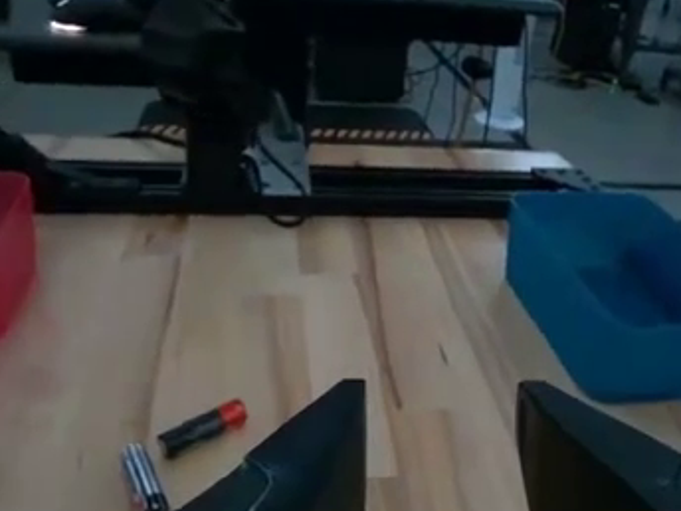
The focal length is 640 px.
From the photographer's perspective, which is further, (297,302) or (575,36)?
(575,36)

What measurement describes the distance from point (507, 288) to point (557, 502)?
0.44 m

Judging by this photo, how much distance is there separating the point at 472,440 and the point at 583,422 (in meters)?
0.29

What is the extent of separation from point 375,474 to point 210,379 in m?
0.12

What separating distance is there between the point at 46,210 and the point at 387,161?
33.4cm

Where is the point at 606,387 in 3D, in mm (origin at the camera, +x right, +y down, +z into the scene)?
(165, 82, 385)

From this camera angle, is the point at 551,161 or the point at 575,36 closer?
the point at 551,161

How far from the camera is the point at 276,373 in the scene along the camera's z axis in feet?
1.32

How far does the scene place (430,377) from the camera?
405mm

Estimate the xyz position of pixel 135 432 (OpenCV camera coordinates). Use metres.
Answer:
(-0.111, 0.097, 0.351)

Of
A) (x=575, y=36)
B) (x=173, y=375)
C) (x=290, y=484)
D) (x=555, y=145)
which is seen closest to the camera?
(x=290, y=484)

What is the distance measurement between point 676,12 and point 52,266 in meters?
5.17

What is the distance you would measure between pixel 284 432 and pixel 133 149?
0.65 metres

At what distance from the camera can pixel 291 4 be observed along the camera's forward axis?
823mm

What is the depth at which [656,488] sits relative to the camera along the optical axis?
0.06 meters

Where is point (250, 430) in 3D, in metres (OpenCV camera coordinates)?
(-0.050, 0.098, 0.356)

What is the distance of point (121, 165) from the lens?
1.993 ft

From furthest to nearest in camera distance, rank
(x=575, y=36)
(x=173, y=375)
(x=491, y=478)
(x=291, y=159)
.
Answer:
(x=575, y=36), (x=291, y=159), (x=173, y=375), (x=491, y=478)

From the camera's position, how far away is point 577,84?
430.3cm

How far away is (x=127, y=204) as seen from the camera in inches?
22.42

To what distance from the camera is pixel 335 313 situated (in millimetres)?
461

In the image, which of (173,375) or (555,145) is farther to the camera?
(555,145)

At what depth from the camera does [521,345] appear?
440 mm
